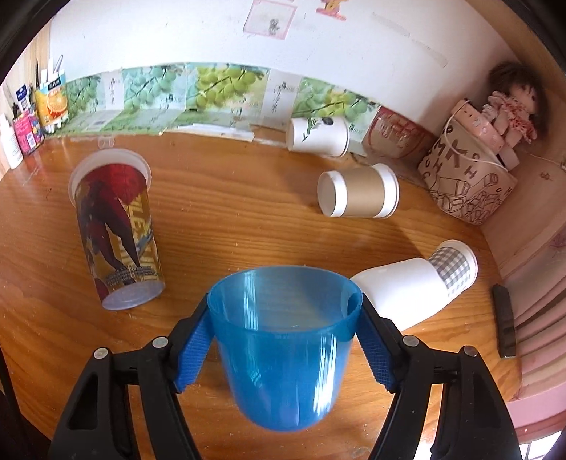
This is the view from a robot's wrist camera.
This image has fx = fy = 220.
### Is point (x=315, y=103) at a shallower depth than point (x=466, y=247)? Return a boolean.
False

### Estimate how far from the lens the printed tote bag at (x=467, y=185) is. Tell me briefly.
30.9cm or so.

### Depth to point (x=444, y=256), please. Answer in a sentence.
I'd say 20.3cm.

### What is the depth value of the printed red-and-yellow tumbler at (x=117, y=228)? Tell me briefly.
12.4cm.

